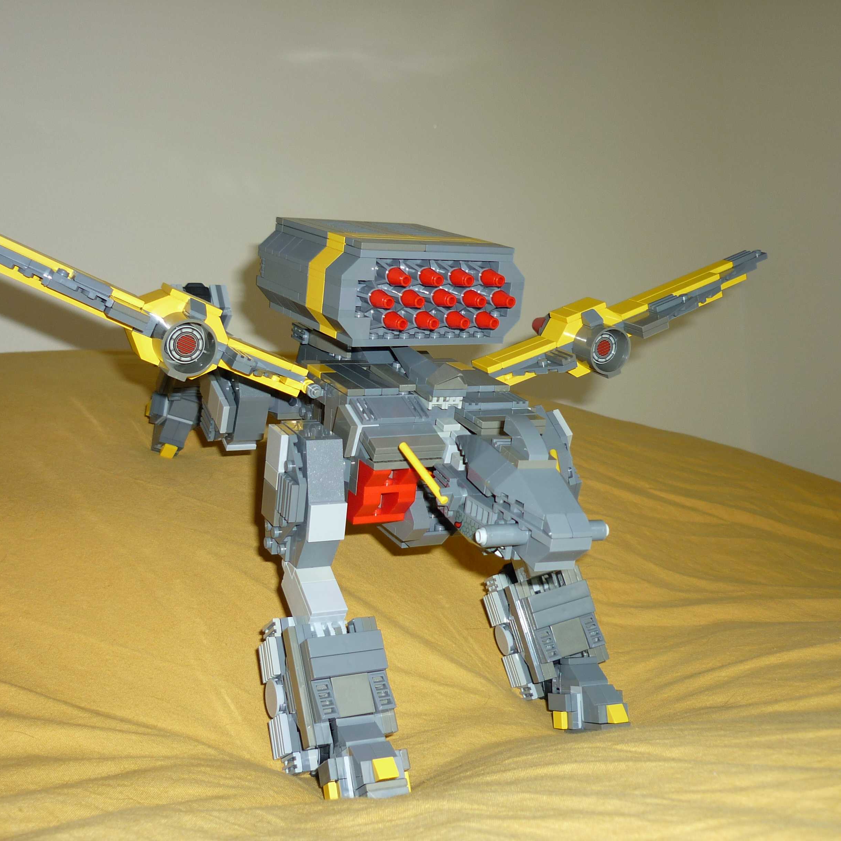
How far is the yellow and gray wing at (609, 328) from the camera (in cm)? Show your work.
Endpoints: (472, 361), (744, 280)
Actual size ≈ 15.0 cm
Size in pixels = sqrt((744 - 472)^2 + (361 - 280)^2) = 284 px
Focal length ≈ 1070 px
Distance from the camera = focal length * actual size / size in pixels = 1070 * 15.0 / 284 = 56.5 cm
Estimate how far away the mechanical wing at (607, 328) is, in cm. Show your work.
Endpoints: (472, 360), (745, 279)
Actual size ≈ 15.1 cm
Size in pixels = sqrt((745 - 472)^2 + (360 - 279)^2) = 285 px
Distance from the camera = focal length * actual size / size in pixels = 1070 * 15.1 / 285 = 56.7 cm
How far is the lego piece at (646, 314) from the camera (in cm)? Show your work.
Endpoints: (474, 360), (744, 279)
Actual size ≈ 14.9 cm
Size in pixels = sqrt((744 - 474)^2 + (360 - 279)^2) = 282 px
Distance from the camera = focal length * actual size / size in pixels = 1070 * 14.9 / 282 = 56.5 cm
